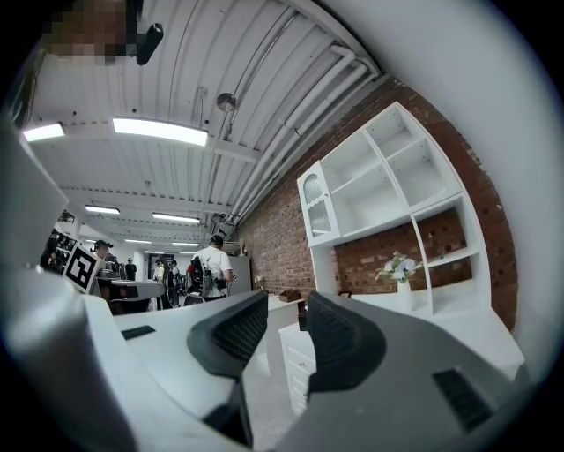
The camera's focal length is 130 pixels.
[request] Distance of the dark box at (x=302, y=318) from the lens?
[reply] 63.2 cm.
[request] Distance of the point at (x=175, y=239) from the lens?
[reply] 397.5 cm.
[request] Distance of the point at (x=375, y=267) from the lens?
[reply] 84.6 cm.
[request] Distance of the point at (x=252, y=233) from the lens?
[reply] 289.9 cm.
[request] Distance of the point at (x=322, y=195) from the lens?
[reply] 93.5 cm.
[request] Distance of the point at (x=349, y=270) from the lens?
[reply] 102.3 cm.
